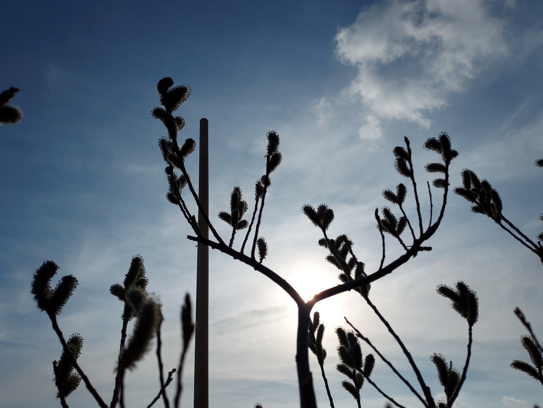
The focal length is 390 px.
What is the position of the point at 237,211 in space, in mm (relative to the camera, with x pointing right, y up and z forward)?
(-226, -50, 2612)

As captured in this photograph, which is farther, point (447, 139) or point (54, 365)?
point (447, 139)

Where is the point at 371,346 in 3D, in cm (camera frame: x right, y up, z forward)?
(68, -96, 262)

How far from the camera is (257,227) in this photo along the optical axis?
2.32 meters

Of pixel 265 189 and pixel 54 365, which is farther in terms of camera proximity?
pixel 265 189

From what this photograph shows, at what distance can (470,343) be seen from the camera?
2306mm

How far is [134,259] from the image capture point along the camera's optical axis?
7.16 ft

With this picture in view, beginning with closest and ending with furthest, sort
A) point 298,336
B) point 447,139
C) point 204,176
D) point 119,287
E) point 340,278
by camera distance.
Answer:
1. point 298,336
2. point 119,287
3. point 447,139
4. point 340,278
5. point 204,176

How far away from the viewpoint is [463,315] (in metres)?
2.36

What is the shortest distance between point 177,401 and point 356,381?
9.56ft

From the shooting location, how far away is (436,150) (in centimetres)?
274

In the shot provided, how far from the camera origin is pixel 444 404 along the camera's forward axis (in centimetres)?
349

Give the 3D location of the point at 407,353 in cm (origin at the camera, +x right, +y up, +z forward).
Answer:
(88, -97, 251)

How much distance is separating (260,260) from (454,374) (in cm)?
141

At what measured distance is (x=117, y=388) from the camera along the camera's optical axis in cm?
183

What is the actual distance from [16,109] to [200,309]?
3.46m

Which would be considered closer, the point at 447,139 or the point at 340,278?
the point at 447,139

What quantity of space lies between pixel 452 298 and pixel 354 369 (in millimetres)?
1323

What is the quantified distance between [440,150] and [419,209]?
622mm

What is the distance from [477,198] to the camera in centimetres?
368

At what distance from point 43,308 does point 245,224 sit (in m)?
1.46

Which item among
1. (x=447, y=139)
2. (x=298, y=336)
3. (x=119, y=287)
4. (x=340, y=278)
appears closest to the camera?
(x=298, y=336)

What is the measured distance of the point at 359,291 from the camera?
294cm
